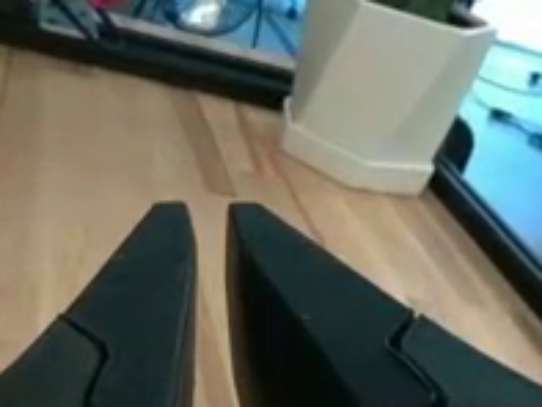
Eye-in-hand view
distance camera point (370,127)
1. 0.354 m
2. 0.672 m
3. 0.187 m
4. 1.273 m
2. 0.672 m
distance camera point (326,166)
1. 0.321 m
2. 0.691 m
2. 0.691 m
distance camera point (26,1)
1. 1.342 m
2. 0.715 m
2. 0.715 m
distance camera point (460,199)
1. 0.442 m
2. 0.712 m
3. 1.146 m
2. 0.712 m
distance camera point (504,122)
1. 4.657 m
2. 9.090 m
1. 4.657 m
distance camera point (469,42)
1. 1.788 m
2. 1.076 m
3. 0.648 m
3. 0.648 m
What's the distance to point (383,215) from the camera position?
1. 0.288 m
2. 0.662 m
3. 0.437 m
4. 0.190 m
2. 0.662 m
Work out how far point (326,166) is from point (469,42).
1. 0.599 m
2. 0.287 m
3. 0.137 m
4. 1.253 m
3. 0.137 m
